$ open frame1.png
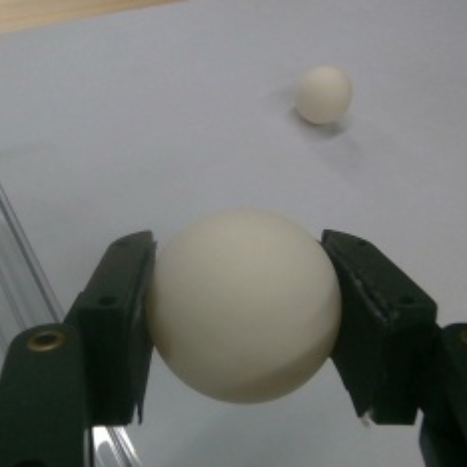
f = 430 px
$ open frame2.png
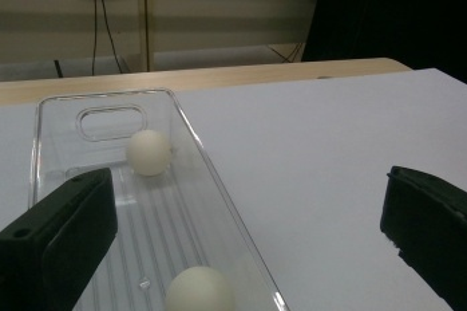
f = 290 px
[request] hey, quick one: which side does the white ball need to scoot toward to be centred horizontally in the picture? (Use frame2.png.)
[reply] right
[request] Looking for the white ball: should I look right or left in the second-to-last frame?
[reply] right
